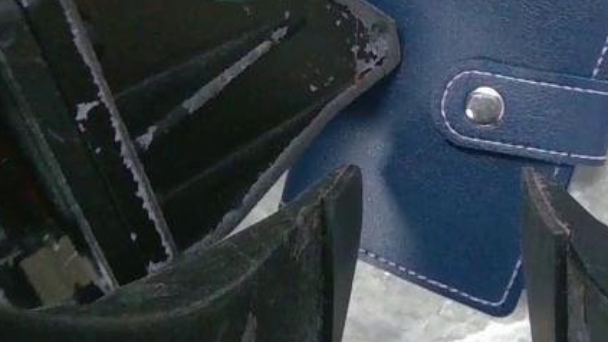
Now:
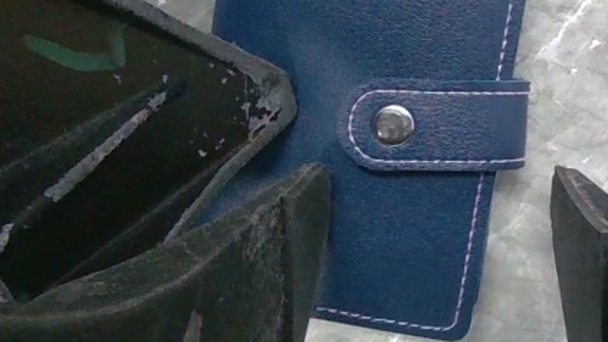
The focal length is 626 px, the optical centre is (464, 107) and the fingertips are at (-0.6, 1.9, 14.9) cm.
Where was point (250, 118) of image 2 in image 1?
[358, 60]
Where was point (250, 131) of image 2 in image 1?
[357, 73]
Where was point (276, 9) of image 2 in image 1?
out of view
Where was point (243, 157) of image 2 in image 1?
[348, 96]
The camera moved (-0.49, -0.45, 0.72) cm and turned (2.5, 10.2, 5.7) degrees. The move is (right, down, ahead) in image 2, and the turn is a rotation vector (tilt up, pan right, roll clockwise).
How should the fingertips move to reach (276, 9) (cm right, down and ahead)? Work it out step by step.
Match in image 1: out of view, so can't triangulate
Depth by eye ≈ 14.9 cm
Right of the camera = (x − centre x) × depth ÷ focal length = (276 − 464) × 14.9 ÷ 626 = -4.5 cm
Down from the camera = (y − centre y) × depth ÷ focal length = (9 − 107) × 14.9 ÷ 626 = -2.3 cm
From the fingertips = (right, down, depth) − fingertips = (-4.5, -2.3, 14.9) − (-0.6, 1.9, 14.9) = (-3.9, -4.2, 0.0) cm
Would the fingertips close on that exact spot? no
